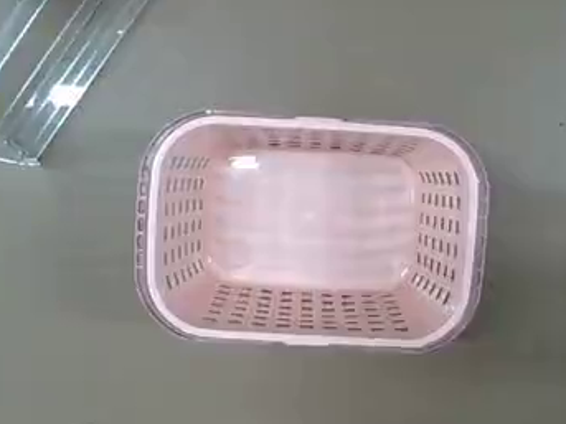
[request] Compute the real length of the pink basket located at column 307, row 231. Use inches.
[reply] 11.9
[request] i need the depth for the pink basket located at column 307, row 231
Use inches.
[reply] 28.4
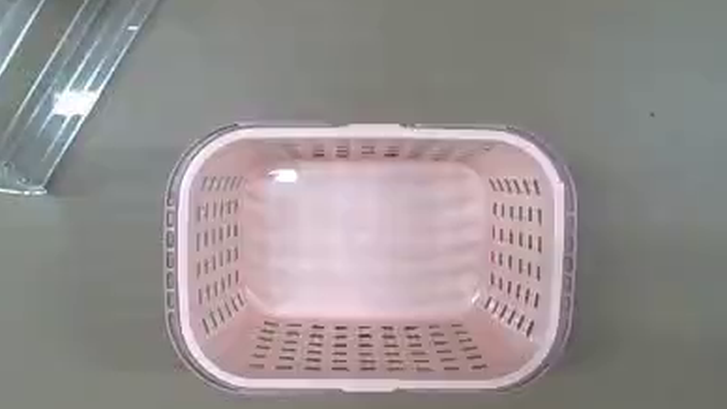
[request] Compute the real length of the pink lattice basket located at column 371, row 357. Use inches.
[reply] 11.8
[request] i need the depth for the pink lattice basket located at column 371, row 357
Use inches.
[reply] 24.0
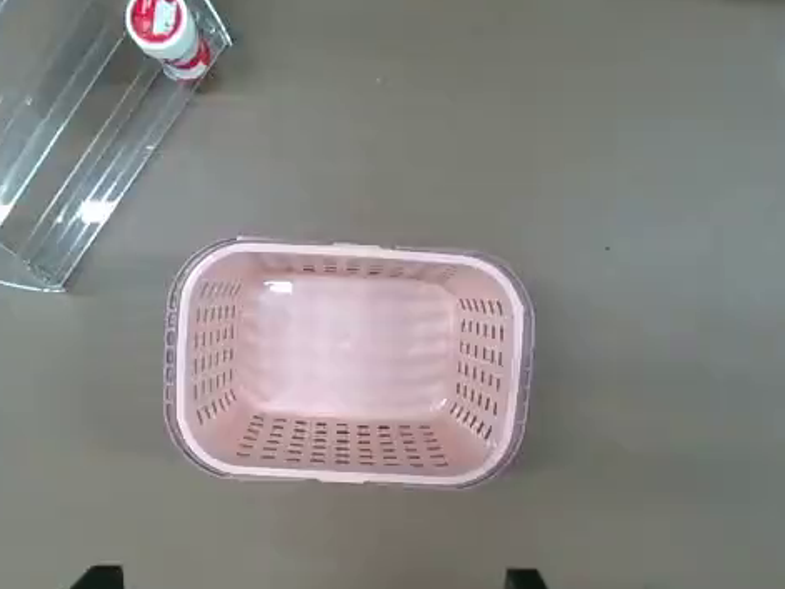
[request] Compute the real length of the empty pink basket located at column 350, row 471. Use inches.
[reply] 11.8
[request] i need the depth for the empty pink basket located at column 350, row 471
Use inches.
[reply] 21.8
